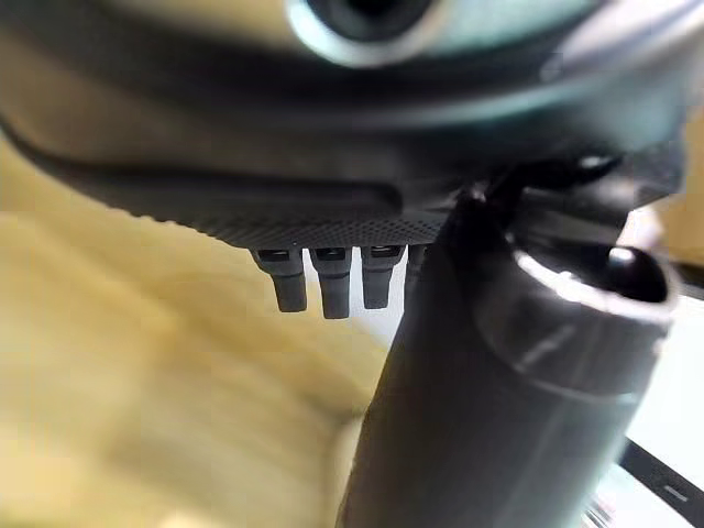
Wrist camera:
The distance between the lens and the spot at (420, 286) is 2.7 in.
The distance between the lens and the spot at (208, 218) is 2.6 in.
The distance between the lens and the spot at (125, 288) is 7.4 in.
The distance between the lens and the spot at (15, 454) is 4.6 in.
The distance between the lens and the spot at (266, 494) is 6.7 in.
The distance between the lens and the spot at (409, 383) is 2.7 in.
